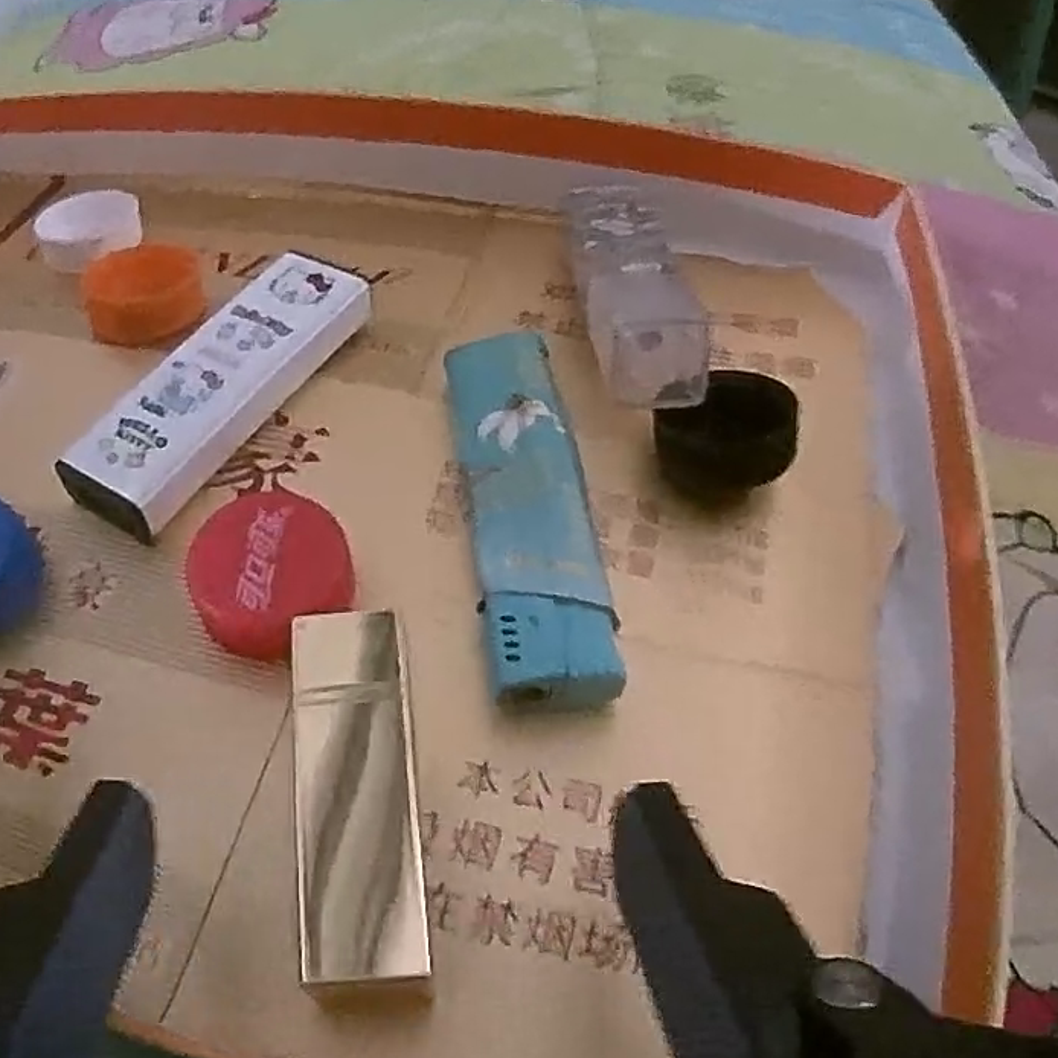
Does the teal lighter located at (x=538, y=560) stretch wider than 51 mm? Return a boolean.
false
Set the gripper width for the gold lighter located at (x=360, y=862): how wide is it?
18 mm
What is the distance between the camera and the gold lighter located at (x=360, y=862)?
129 mm
